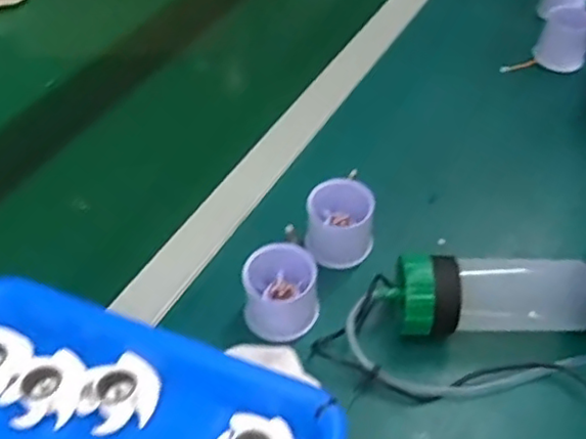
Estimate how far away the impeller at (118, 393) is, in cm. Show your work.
Edge pixels: (121, 355), (121, 428)
Physical size ≈ 4.2 cm
Apparent size = 428 − 355 = 73 px
Focal length ≈ 670 px
Depth = focal length × physical size / apparent size = 670 × 4.2 / 73 = 38.5 cm
